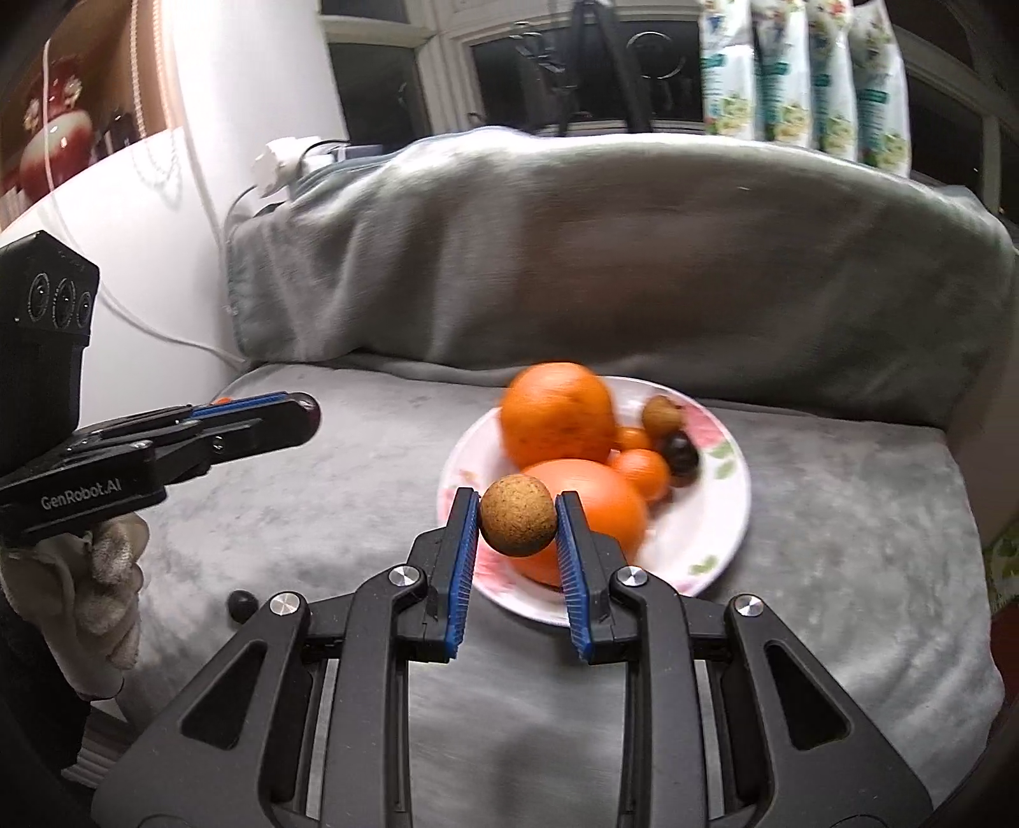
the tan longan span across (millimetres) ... 22
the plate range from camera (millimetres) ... 183
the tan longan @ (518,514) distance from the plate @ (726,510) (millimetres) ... 140
